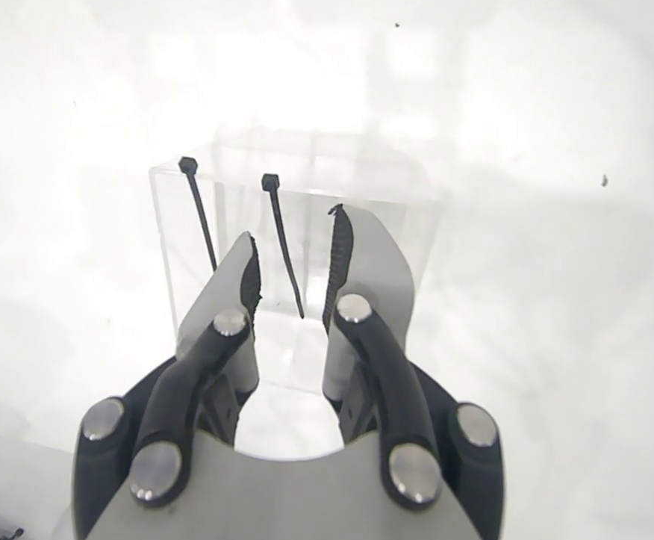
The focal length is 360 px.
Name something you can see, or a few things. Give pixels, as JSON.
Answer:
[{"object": "clear block", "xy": [416, 225]}]

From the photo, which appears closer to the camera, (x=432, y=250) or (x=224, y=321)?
(x=224, y=321)

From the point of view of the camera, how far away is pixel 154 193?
151mm

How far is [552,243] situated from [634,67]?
0.063 m

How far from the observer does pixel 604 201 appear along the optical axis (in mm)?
131

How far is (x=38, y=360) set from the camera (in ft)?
0.788

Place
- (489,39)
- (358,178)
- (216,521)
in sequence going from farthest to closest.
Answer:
(358,178) → (489,39) → (216,521)

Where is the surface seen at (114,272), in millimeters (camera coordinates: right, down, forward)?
(-121, 1, 182)

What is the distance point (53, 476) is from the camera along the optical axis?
234.4cm

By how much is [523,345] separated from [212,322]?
0.155 m

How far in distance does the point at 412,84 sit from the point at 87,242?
0.587ft

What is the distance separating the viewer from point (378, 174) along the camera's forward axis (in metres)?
0.135

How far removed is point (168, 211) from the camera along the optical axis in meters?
0.156

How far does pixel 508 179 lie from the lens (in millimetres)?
131

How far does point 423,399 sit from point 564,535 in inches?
10.85

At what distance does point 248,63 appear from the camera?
0.116 meters

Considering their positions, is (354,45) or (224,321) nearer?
(224,321)

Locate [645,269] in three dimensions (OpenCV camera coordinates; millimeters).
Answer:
(125, -2, 144)
